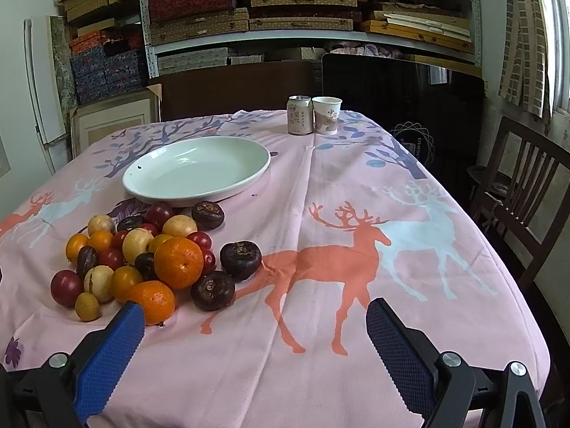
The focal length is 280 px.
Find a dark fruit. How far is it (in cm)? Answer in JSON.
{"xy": [241, 259], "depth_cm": 27.6}
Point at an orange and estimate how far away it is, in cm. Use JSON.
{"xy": [179, 257], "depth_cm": 23.6}
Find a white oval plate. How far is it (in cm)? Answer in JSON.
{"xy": [187, 172], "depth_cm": 49.1}
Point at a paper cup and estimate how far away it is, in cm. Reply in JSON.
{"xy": [326, 108], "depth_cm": 58.9}
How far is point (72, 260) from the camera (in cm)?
29.2
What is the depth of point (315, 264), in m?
0.276
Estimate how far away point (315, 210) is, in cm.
36.5
